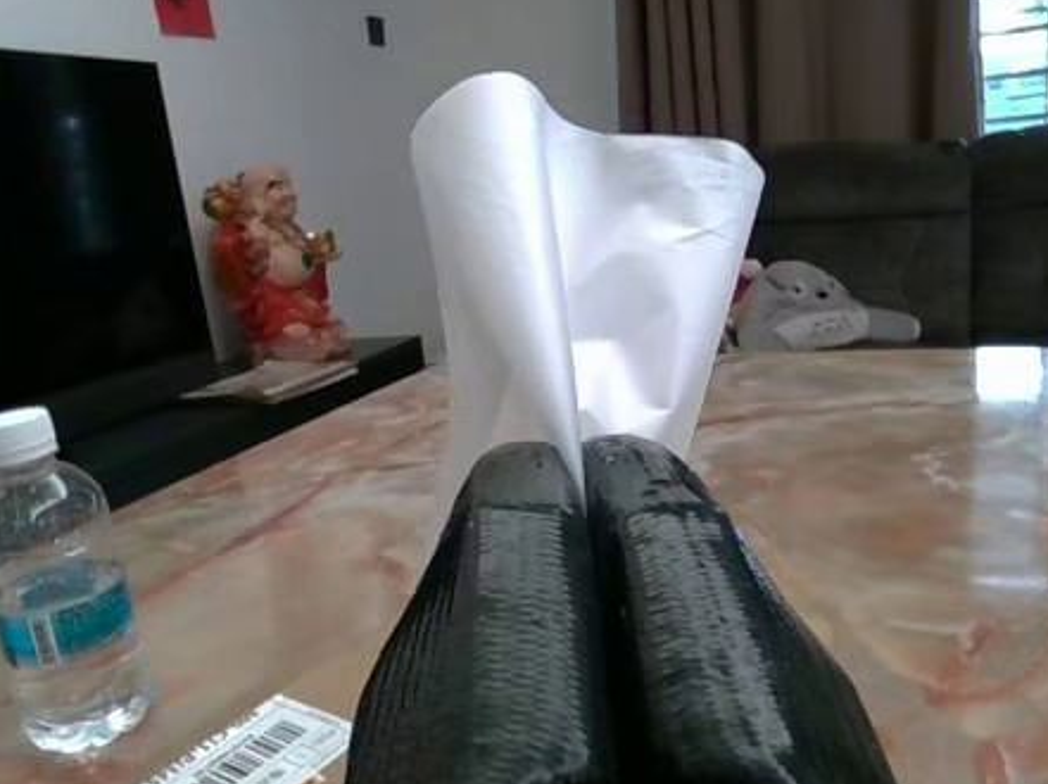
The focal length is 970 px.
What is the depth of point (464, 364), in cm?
12.9
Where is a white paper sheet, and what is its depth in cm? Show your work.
Pixel: (590, 248)
Opposite edges: (439, 286), (739, 258)
Size in pixels = sqrt((739 - 439)**2 + (286 - 258)**2) = 301 px
Actual size ~ 4.3 cm
Depth = focal length * actual size / size in pixels = 970 * 4.3 / 301 = 13.9 cm
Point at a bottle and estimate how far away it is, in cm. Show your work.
Pixel: (34, 521)
Opposite edges: (0, 415), (106, 745)
Size in pixels = sqrt((106 - 0)**2 + (745 - 415)**2) = 347 px
Actual size ~ 13.6 cm
Depth = focal length * actual size / size in pixels = 970 * 13.6 / 347 = 38.0 cm
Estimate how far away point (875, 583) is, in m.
0.431
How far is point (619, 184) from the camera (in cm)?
13.9
